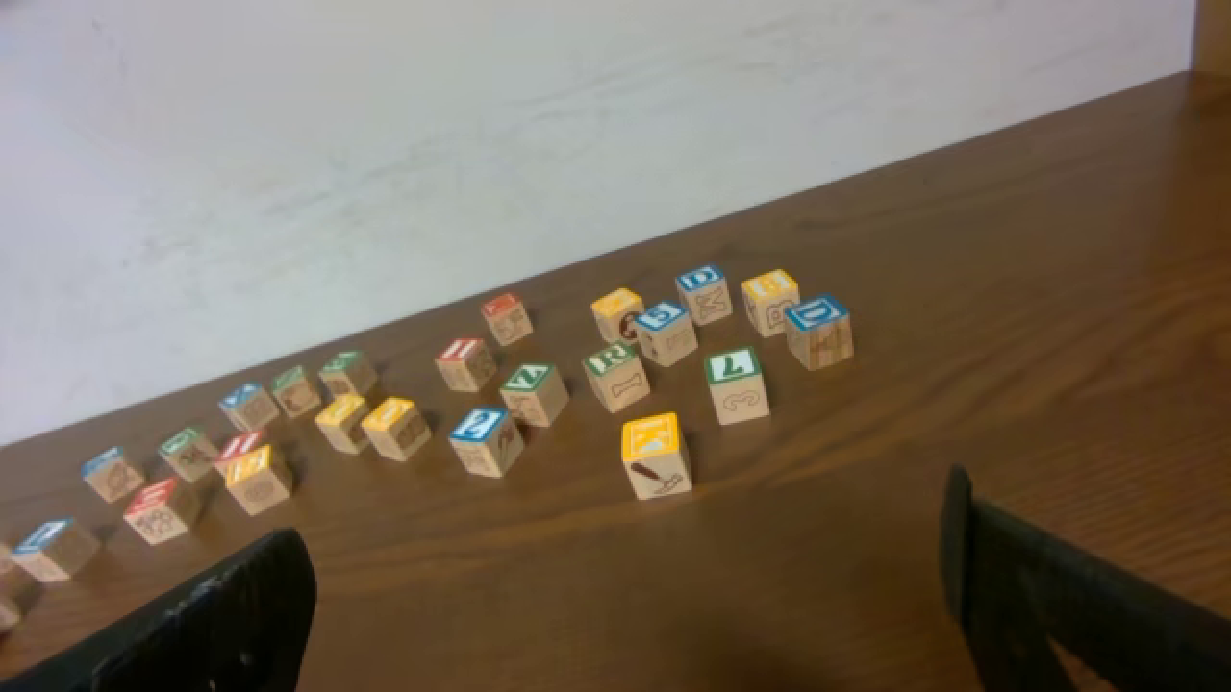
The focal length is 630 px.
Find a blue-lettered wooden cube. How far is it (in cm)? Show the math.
Position in the image: (818, 318)
Endpoints: (809, 300), (830, 364)
Size in pixels = √((830 − 809)² + (364 − 300)²) = 67 px
True size ≈ 4.1 cm
Depth = focal length × true size ÷ size in pixels = 630 × 4.1 ÷ 67 = 38.6 cm
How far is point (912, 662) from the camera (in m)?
0.23
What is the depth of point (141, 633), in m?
0.06
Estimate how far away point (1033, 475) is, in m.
0.28
